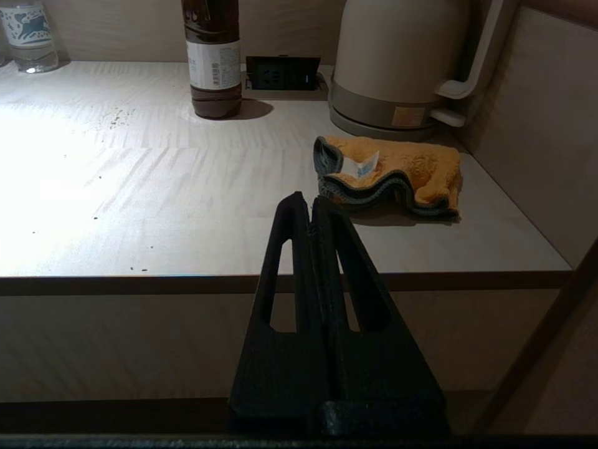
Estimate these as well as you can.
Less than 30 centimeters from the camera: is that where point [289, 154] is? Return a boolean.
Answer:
False
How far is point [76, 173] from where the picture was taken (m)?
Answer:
0.397 meters
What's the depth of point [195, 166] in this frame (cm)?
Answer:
42.0 centimeters
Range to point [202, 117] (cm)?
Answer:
52.1 centimeters
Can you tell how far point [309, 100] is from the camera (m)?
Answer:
0.588 meters
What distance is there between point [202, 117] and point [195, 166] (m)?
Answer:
0.129 meters
